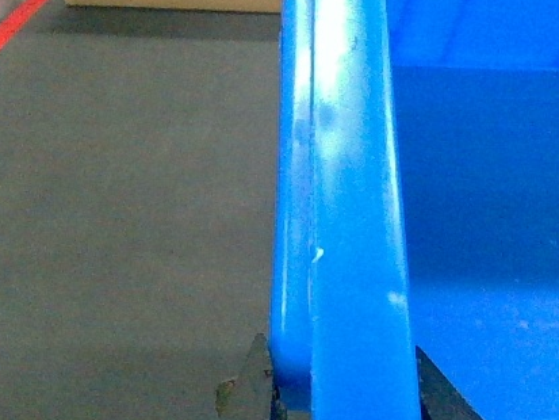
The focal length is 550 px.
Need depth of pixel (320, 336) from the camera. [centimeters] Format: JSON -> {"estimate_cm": 7.8}
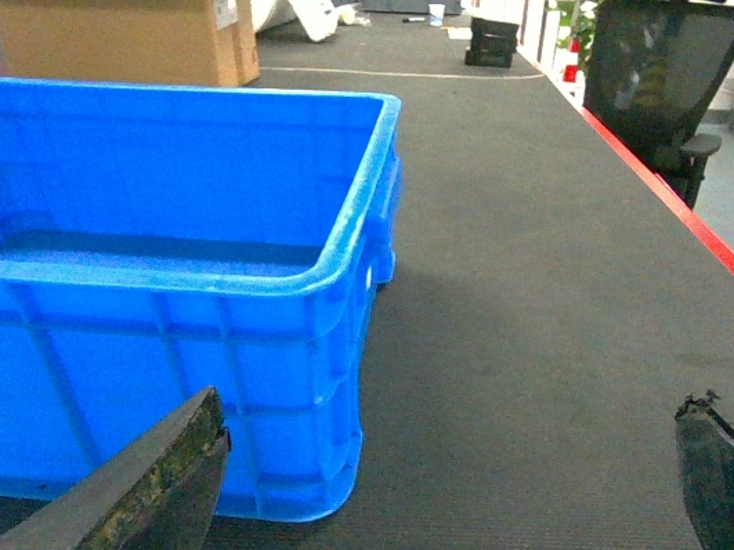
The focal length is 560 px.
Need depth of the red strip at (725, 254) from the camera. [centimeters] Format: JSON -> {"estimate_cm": 61.6}
